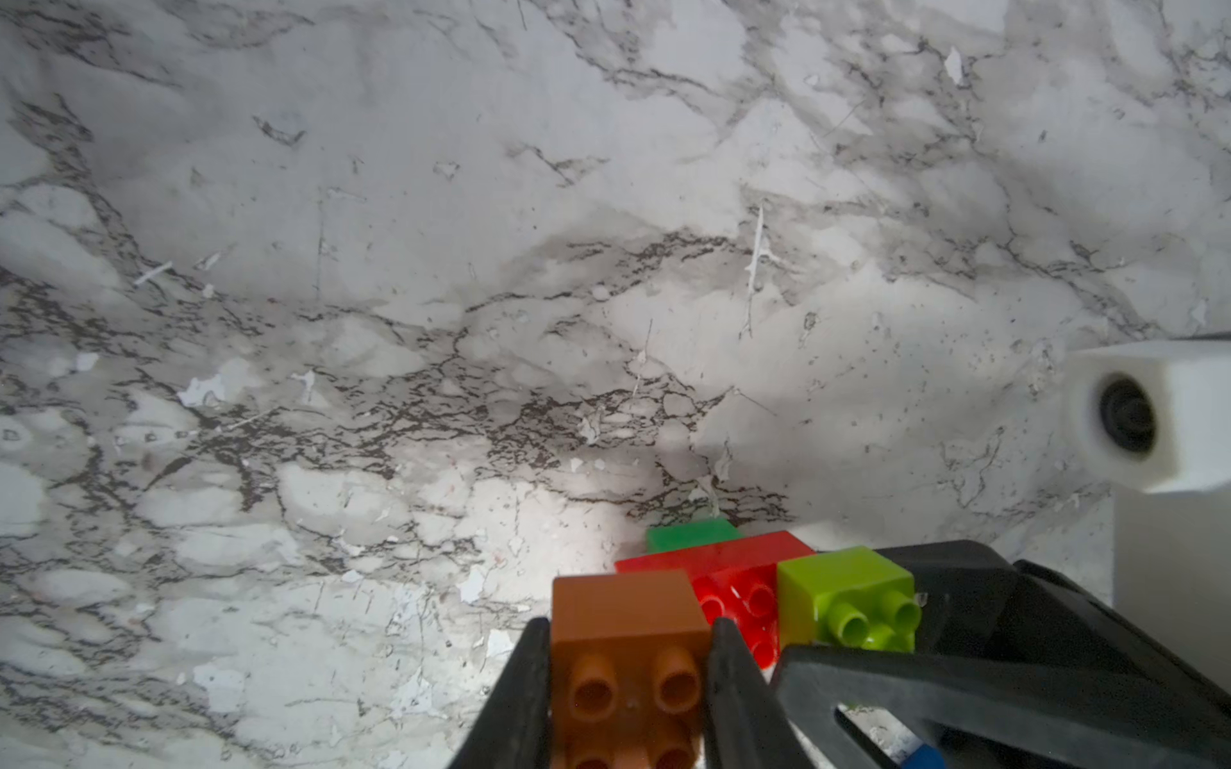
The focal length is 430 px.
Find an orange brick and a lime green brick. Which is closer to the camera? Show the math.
Orange brick: at (630, 628), depth ~ 7.7 cm
Lime green brick: at (844, 591), depth ~ 11.4 cm
Depths: 7.7 < 11.4
Closer to the camera: orange brick
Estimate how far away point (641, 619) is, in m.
0.080
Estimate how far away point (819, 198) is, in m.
0.173
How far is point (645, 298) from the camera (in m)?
0.163
